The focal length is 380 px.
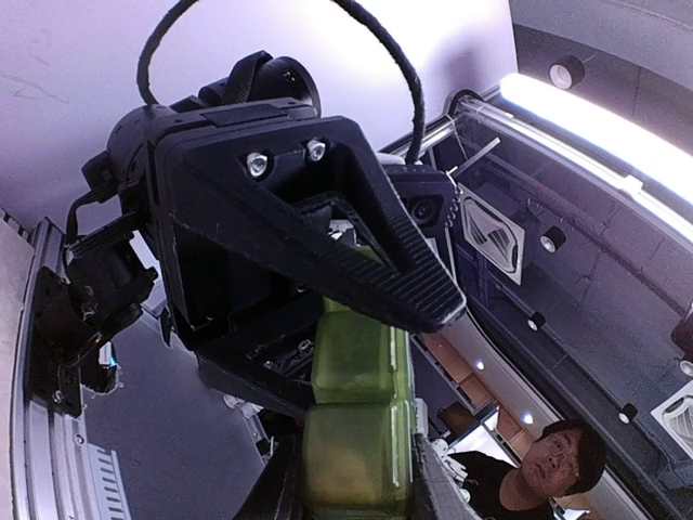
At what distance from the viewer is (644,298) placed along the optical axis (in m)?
2.590

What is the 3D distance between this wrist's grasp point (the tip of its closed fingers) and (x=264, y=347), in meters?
0.076

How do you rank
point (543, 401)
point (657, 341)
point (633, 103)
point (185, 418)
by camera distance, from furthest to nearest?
1. point (543, 401)
2. point (657, 341)
3. point (633, 103)
4. point (185, 418)

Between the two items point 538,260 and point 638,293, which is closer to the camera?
point 638,293

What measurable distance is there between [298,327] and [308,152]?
9.0 centimetres

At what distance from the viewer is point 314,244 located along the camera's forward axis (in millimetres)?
88

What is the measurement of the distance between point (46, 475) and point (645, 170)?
78.1cm

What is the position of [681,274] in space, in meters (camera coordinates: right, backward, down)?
(2.558, -2.150, 0.107)

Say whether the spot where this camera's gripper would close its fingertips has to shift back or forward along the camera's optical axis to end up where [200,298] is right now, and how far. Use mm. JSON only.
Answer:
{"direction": "forward", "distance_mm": 45}

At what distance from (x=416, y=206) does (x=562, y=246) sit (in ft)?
12.247

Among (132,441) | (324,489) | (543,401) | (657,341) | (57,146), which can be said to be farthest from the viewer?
(543,401)

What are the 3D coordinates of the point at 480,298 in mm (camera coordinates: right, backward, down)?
(1791, -4972, 511)

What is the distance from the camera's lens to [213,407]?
0.627 m

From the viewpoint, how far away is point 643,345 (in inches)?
109.72

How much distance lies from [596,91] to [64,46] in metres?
2.706

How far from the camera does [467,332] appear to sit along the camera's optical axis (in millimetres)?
5283

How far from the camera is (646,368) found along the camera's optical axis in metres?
2.833

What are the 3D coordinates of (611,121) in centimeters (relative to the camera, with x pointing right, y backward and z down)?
(40.7, -46.8, -21.4)

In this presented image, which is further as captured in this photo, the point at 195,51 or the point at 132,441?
the point at 195,51

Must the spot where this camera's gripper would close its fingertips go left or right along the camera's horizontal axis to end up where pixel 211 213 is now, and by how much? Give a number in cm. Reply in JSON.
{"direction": "left", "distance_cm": 3.6}

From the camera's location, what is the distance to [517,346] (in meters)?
4.615

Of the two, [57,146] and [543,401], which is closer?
[57,146]

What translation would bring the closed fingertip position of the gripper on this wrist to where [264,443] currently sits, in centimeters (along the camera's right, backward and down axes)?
(-16.3, -58.4, 30.6)

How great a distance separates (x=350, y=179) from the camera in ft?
0.355

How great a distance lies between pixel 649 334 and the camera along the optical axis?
2678 millimetres

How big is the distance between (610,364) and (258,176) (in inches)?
174.56

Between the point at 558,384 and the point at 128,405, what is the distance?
4.733 meters
